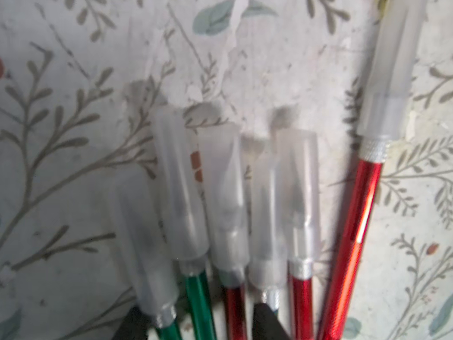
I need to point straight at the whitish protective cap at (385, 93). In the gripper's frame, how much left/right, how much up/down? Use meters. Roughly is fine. 0.06 meters right; 0.06 meters up
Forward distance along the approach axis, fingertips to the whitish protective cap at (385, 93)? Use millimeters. ~23 millimeters
